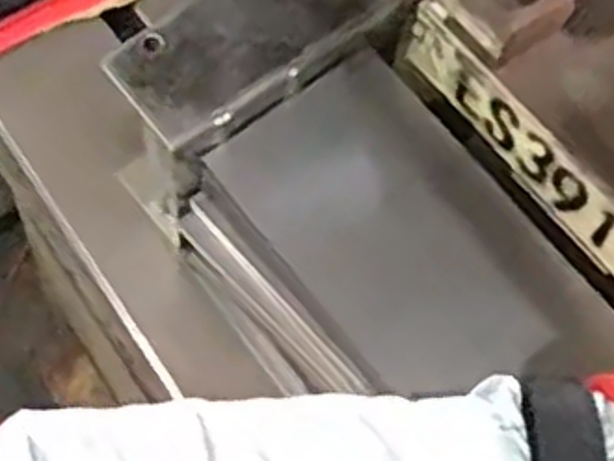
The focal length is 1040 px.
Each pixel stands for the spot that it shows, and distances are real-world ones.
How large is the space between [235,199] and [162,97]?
6.9cm

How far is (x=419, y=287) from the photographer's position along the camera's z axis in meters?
0.603

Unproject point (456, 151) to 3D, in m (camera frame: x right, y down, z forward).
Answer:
(0.085, -0.046, 0.619)

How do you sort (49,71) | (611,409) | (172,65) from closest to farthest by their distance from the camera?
1. (611,409)
2. (172,65)
3. (49,71)

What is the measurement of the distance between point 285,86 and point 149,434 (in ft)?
0.913

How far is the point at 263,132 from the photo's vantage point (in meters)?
0.582

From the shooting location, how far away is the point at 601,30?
597 mm

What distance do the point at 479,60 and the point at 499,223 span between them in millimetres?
99

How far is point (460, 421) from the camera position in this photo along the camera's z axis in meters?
0.358

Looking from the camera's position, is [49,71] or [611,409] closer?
[611,409]

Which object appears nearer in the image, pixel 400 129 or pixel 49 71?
pixel 400 129

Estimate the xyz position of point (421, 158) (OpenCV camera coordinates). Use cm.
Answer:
(6.4, -4.1, 61.4)

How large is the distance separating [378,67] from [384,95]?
0.054 ft

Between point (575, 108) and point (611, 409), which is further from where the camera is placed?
point (575, 108)

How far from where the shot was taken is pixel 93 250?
744mm

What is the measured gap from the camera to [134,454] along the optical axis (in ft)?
1.090

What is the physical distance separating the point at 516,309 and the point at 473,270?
0.032 metres

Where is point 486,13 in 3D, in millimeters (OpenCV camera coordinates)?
(90, -111, 552)

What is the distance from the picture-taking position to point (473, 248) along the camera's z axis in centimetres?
61.7

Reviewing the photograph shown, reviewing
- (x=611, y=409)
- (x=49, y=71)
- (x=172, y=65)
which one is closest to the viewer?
(x=611, y=409)

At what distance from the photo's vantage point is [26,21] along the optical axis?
0.721 meters

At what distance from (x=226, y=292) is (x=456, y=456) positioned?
1.019ft

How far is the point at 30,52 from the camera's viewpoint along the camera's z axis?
724 mm
